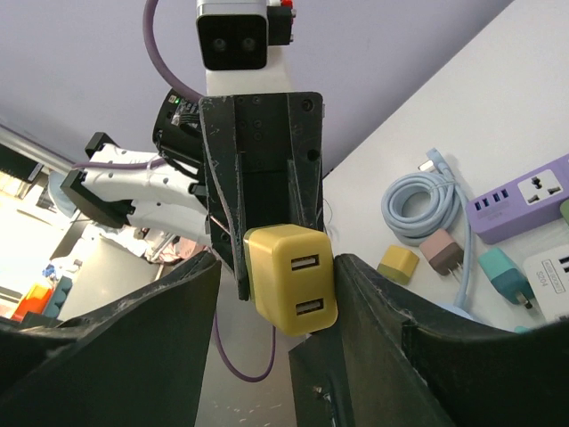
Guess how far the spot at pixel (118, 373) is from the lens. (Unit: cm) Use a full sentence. Relative to the camera, the spot at pixel (118, 373) sits at a depth of 5.7cm.
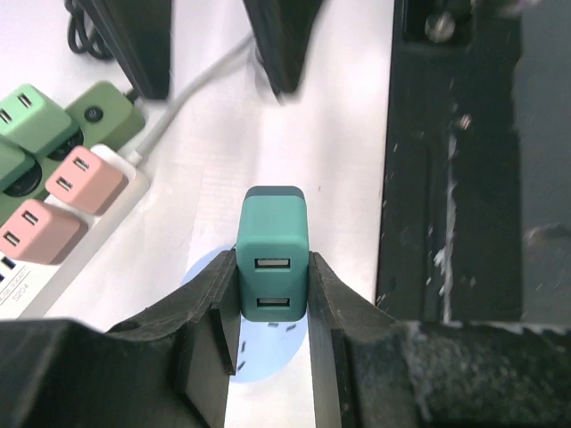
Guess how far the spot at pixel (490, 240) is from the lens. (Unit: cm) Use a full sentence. Relative to the camera, the spot at pixel (490, 240) sits at a depth of 31.9cm.
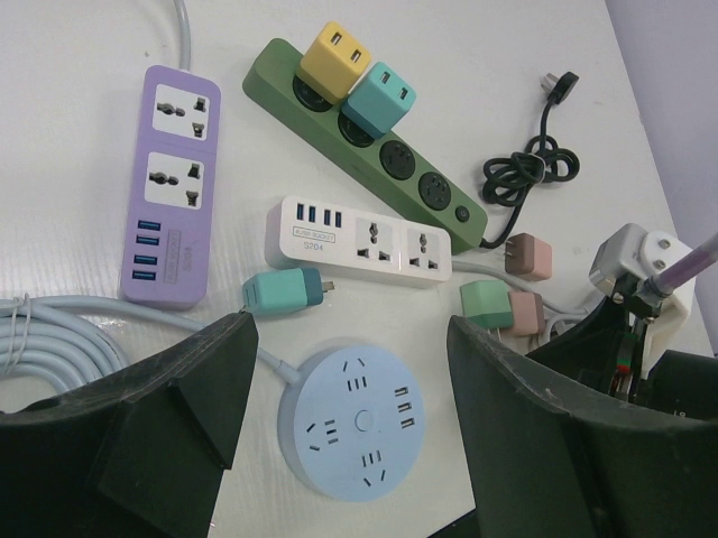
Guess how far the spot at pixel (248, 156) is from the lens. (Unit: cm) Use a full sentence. Relative to the camera, the spot at pixel (248, 156) sits at a depth of 34.0cm.
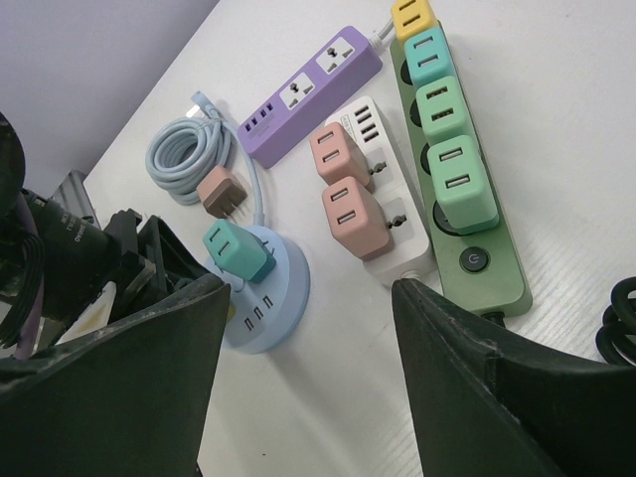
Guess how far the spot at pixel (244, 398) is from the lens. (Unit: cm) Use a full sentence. Relative to the camera, the spot at pixel (244, 398) sits at a depth of 31.9cm.
